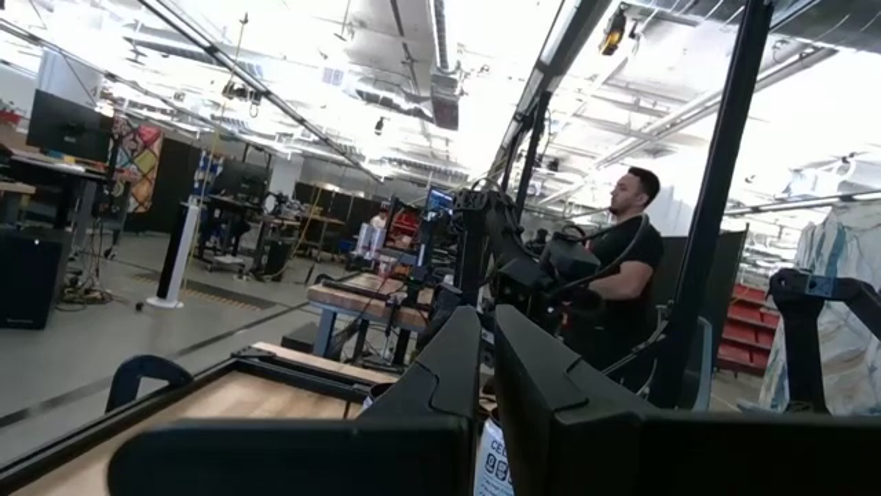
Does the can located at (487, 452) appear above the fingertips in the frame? No.
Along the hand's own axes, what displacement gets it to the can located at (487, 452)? Right 1.7 cm / down 16.0 cm / forward 12.4 cm.
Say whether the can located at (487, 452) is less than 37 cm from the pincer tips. Yes.
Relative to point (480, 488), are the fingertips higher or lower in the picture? Higher.
